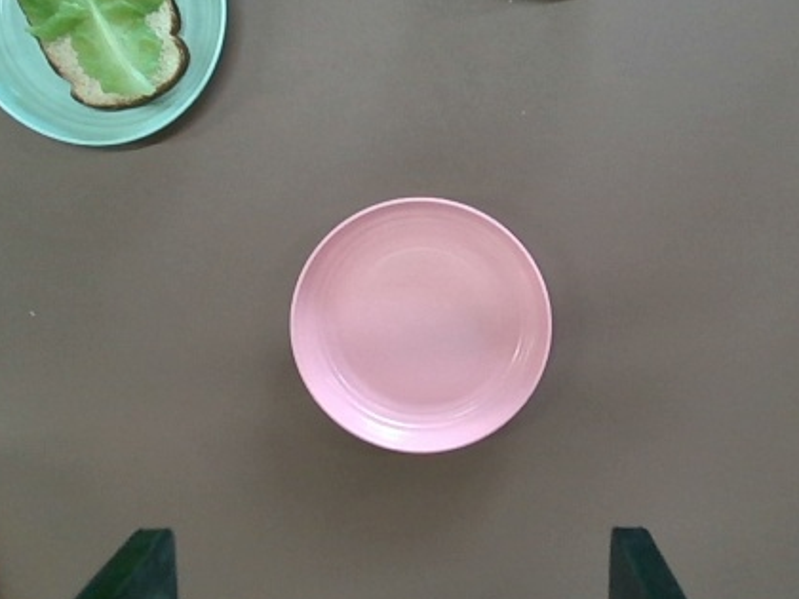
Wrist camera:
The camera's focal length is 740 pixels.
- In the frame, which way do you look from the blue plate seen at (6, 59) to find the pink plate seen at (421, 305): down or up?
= down
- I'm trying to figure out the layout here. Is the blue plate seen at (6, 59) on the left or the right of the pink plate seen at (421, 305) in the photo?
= left
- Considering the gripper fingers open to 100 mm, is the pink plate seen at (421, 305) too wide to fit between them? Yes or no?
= yes
